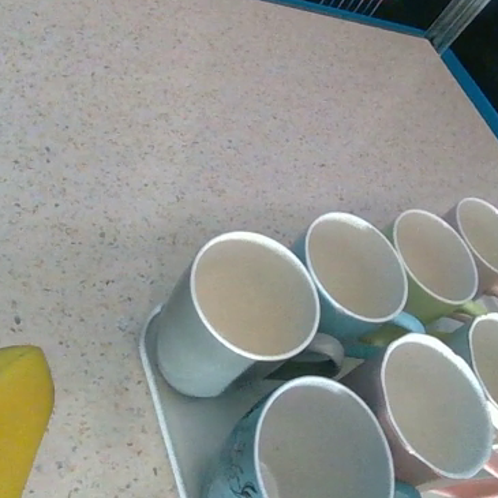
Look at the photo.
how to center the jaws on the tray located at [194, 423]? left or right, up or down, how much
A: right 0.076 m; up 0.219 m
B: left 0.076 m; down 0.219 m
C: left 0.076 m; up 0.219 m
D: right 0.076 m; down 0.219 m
B
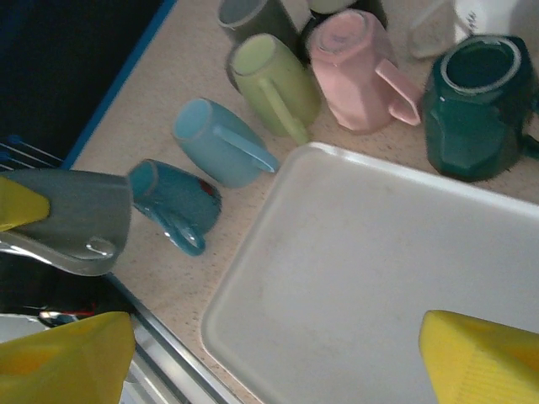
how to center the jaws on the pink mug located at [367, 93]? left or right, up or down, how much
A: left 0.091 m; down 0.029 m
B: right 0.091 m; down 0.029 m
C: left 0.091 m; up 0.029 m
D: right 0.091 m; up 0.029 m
D
